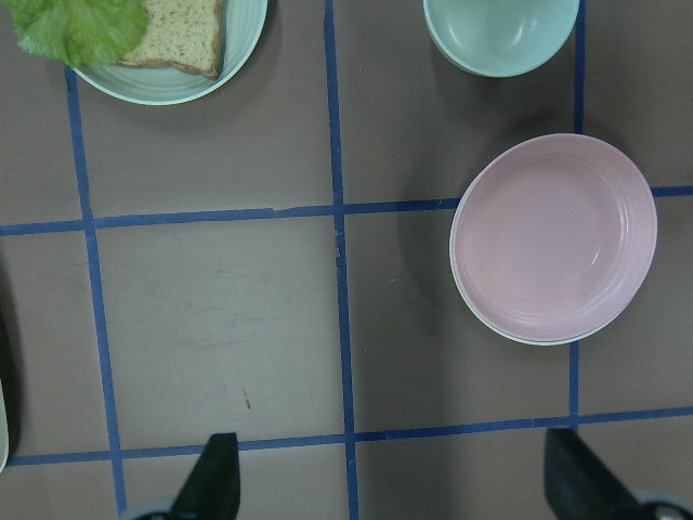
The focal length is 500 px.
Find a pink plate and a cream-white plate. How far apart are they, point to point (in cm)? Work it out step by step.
Pink plate: pixel (554, 233), depth ≈ 50.9 cm
Cream-white plate: pixel (135, 86), depth ≈ 46.4 cm
Difference across the image ≈ 42.7 cm
Depth difference = 50.9 - 46.4 = 4.5 cm
Distance = sqrt(difference across the image^2 + depth difference^2) = sqrt(42.7^2 + 4.5^2) = 42.9 cm
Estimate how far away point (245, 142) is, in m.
0.486
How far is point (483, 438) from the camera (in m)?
0.541
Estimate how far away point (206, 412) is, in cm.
52.0
